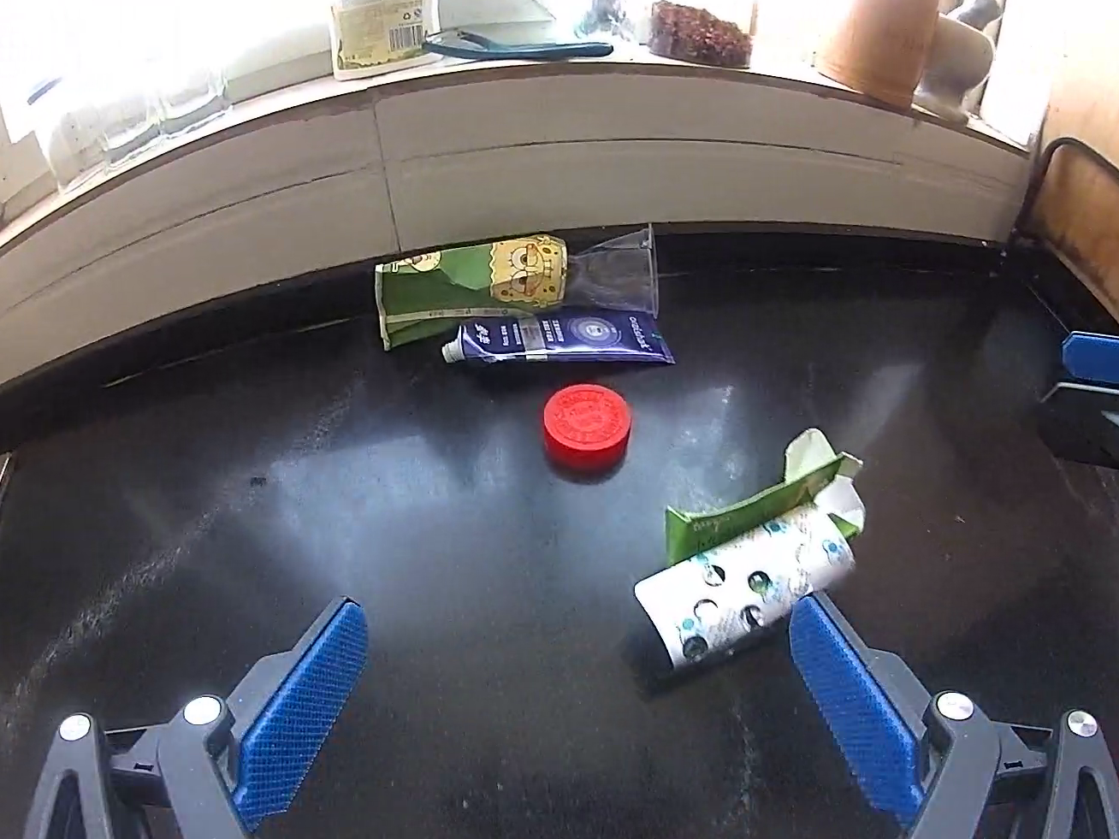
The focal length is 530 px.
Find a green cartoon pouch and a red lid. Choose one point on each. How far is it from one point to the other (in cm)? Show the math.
Green cartoon pouch: at (468, 280), depth: about 31.9 cm
Red lid: at (589, 422), depth: about 29.0 cm
Difference in the image plane: about 12.0 cm
Depth difference = 31.9 - 29.0 = 2.9 cm
Straight-line distance = sqrt(difference in the image plane^2 + depth difference^2) = sqrt(12.0^2 + 2.9^2) = 12.3 cm
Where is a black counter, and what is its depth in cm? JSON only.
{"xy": [314, 495], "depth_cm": 27.5}
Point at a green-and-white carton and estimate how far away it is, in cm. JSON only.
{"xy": [768, 495], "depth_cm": 22.4}
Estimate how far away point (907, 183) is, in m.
0.380
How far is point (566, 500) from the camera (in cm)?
27.8
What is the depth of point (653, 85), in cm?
29.3
